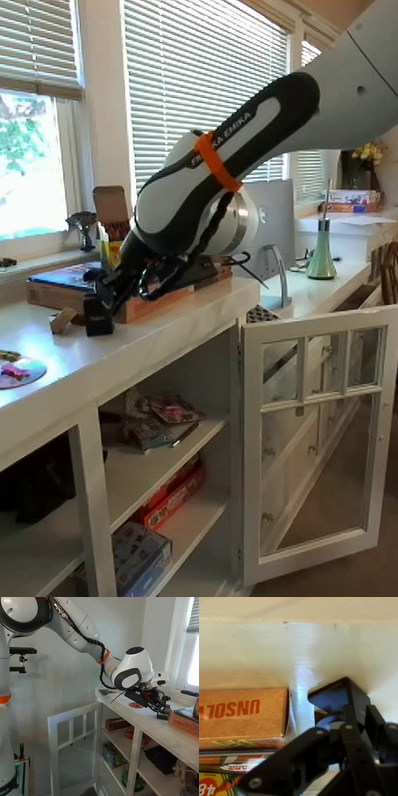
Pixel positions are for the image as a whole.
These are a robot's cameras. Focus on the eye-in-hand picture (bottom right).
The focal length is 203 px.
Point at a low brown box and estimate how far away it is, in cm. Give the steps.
Pixel: (254, 718)
Edges: (214, 690), (216, 749)
Apparent size = sqrt((216 - 214)^2 + (749 - 690)^2) = 59 px
Real size ≈ 5.5 cm
Distance = focal length * real size / apparent size = 203 * 5.5 / 59 = 18.9 cm
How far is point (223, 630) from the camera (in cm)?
14.2
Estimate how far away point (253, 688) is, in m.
0.20
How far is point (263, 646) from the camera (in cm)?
15.6
